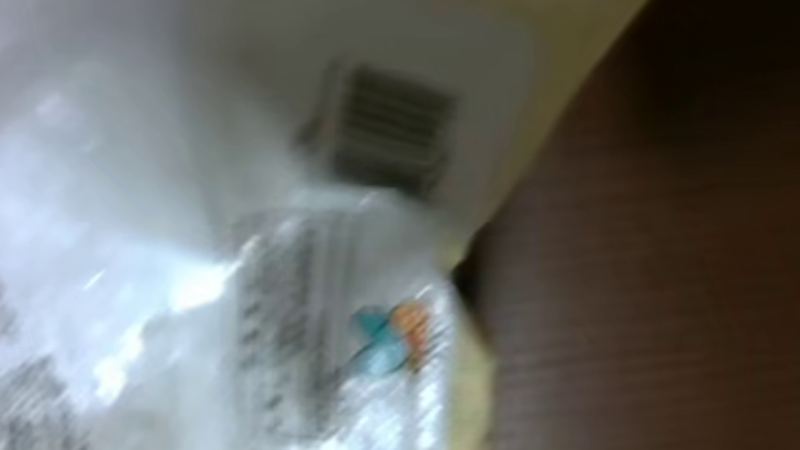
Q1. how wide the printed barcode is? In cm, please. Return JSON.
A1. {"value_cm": 2.2}

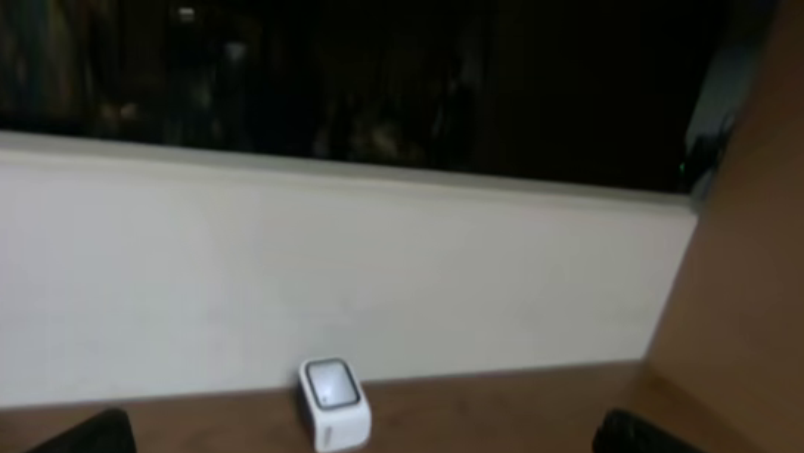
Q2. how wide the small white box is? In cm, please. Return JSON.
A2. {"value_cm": 8.9}

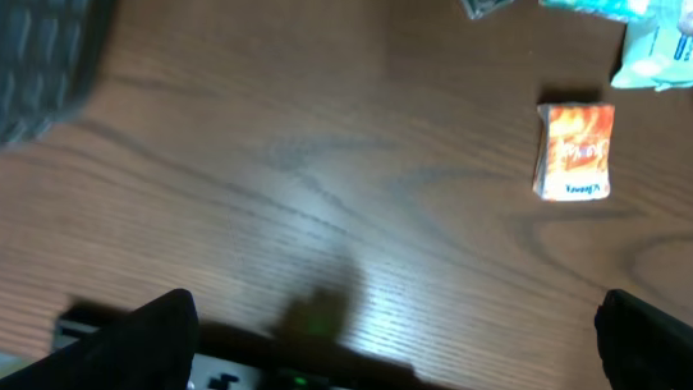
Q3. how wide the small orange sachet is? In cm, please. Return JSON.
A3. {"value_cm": 4.8}

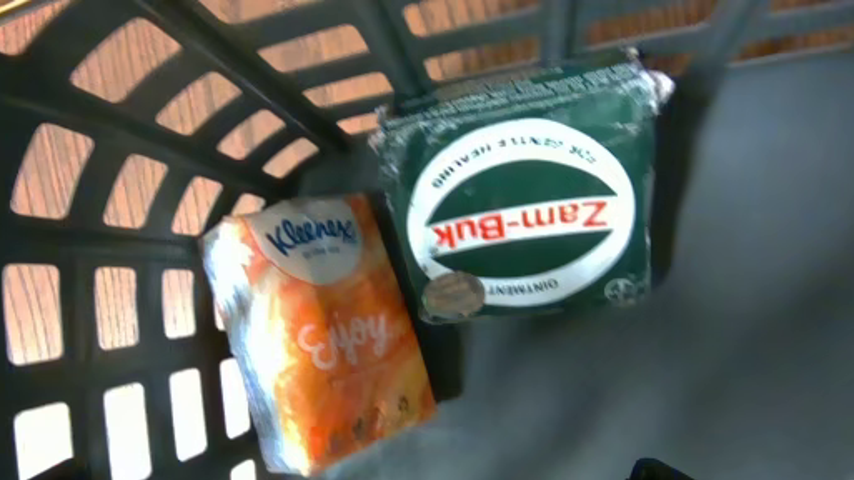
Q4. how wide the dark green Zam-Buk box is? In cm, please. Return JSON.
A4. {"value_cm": 6.1}

